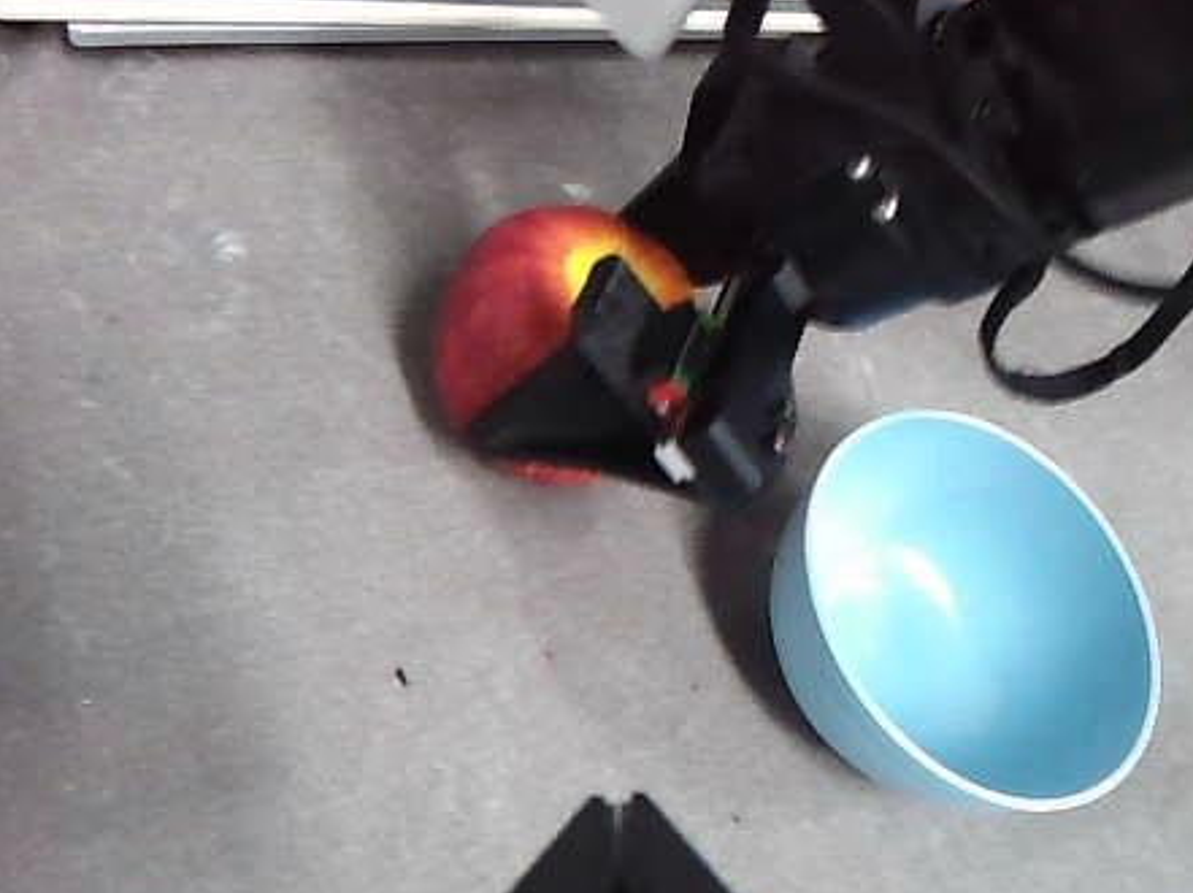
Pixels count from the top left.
Q: Estimate the width of the bowl at (958, 599): is it below 200 millimetres?
A: yes
Q: In terms of the image's left and right, which way does the bowl at (958, 599) go to reach the apple?
A: left
Q: Which way, up or down in the image, would the apple have to slide to end up at the bowl at (958, 599)?
A: down
